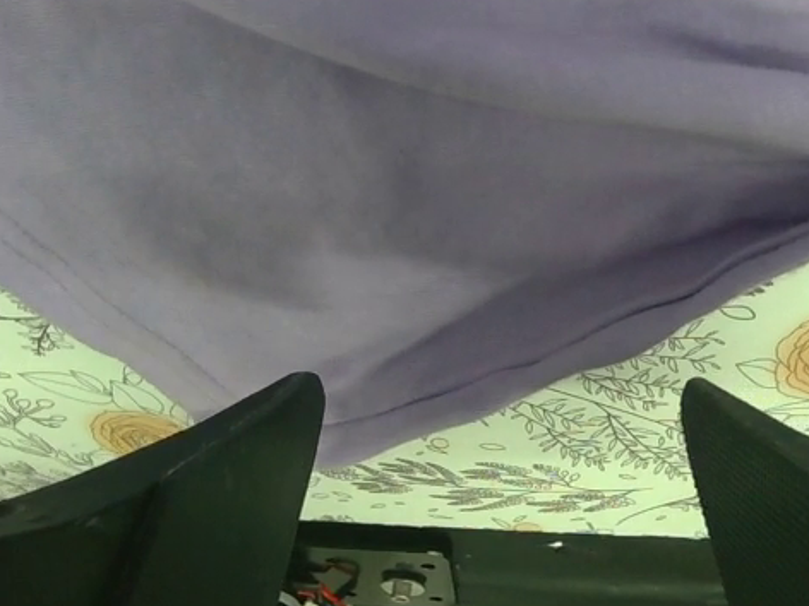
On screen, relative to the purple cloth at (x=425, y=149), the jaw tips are lower.
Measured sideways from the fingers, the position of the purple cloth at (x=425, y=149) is 1.4 cm to the left.
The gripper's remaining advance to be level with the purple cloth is 2.5 cm.
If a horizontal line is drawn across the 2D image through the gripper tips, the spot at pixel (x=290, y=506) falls below it.
